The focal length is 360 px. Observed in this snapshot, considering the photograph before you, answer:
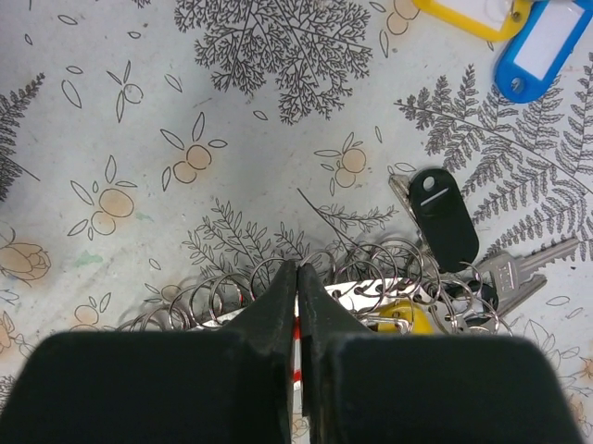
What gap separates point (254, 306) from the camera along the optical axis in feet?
0.316

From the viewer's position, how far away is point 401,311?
16.2 cm

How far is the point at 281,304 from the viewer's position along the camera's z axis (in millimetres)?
97

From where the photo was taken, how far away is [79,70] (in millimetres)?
124

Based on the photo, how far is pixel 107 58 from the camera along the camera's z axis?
124 millimetres

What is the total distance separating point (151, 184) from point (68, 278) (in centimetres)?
5.3

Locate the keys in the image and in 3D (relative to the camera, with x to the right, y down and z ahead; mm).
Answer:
(515,269), at (102, 20, 169)

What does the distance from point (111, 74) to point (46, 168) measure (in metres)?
0.043

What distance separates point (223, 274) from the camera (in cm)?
15.2

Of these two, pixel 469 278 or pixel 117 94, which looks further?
pixel 469 278

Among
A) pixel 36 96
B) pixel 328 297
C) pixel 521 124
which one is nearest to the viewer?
pixel 328 297

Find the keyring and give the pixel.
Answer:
(369,263)

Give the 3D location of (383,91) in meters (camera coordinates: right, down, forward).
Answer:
(0.032, -0.052, 0.139)

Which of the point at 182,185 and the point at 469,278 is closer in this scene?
the point at 182,185

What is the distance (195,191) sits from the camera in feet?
0.463

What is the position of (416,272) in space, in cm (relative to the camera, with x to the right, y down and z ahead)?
(5.2, 2.1, 16.3)

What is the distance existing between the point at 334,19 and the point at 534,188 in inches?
4.39

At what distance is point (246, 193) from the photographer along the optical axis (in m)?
0.144

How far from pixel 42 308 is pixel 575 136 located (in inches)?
9.28
